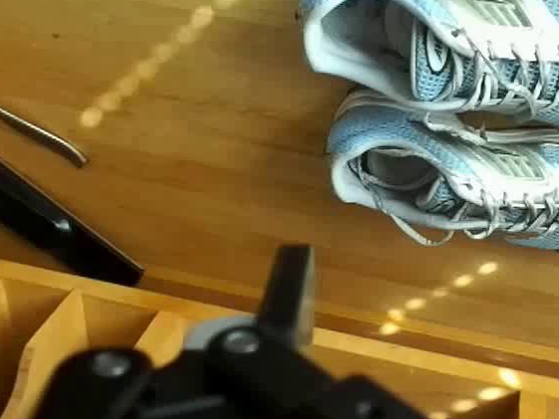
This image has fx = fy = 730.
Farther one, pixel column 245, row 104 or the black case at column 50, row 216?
The black case at column 50, row 216.
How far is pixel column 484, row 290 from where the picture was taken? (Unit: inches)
26.3 inches.
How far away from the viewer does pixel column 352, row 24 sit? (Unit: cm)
51.9 centimeters.
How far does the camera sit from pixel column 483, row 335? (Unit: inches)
27.3 inches.
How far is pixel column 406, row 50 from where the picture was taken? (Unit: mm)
494 millimeters.
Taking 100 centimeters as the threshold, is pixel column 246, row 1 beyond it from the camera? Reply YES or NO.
NO.
